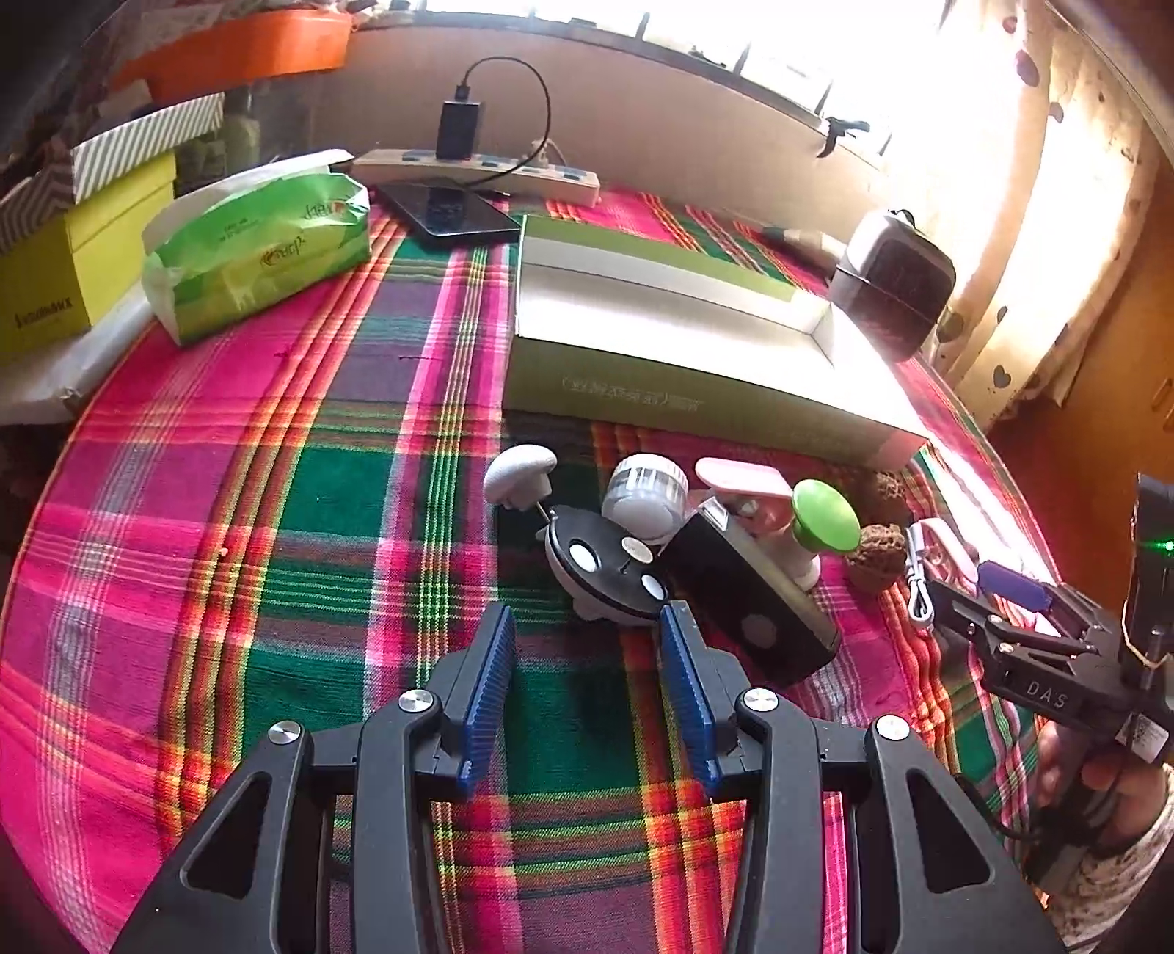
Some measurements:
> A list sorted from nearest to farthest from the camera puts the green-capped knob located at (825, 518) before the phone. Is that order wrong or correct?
Correct
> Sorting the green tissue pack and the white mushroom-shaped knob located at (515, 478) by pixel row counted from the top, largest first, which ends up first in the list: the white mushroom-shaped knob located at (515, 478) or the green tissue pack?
The white mushroom-shaped knob
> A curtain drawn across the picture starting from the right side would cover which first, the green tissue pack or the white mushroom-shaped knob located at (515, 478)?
The white mushroom-shaped knob
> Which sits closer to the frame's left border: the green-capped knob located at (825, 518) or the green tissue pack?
The green tissue pack
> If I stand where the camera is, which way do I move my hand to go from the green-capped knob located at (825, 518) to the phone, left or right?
Left
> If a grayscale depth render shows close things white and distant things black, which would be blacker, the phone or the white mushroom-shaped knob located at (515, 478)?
The phone
